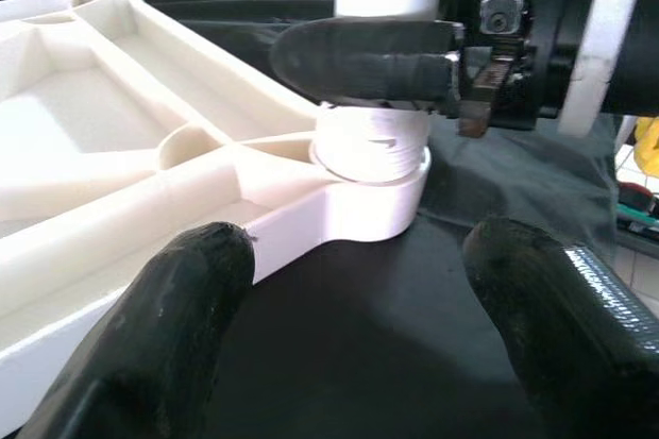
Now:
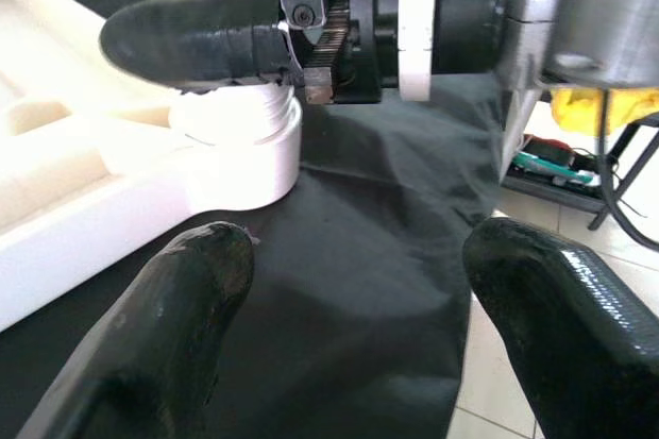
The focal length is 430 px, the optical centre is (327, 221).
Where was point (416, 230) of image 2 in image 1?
hidden
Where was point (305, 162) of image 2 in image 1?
[424, 209]
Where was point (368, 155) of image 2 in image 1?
[486, 207]
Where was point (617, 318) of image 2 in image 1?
on the gripper
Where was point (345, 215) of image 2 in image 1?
hidden
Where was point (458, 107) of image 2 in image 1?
[575, 162]
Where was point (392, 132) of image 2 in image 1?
[513, 186]
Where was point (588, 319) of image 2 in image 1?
on the gripper
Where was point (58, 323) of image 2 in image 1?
hidden
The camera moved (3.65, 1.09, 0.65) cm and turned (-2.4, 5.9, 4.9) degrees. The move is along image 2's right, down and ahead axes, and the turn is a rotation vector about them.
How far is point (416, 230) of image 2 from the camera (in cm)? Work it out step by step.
In image 1: hidden, so can't triangulate
Estimated depth ≈ 18.9 cm
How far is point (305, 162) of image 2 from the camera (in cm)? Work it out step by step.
In image 1: (424, 209)
Lens distortion: small
With the camera's turn undone = (424, 209) rotated by (2.4, -5.9, -4.9) degrees = (376, 185)
Shift in x = 376 - 305 = 71 px
Pixels from centre = 376 - 327 = 49 px
Depth = (focal length * move right - pixels from centre * move ahead) / shift = (430 * 3.65 - 49 * 0.65) / 71 = (1569.5 - 31.85) / 71 = 1537.65 / 71 = 21.7 cm
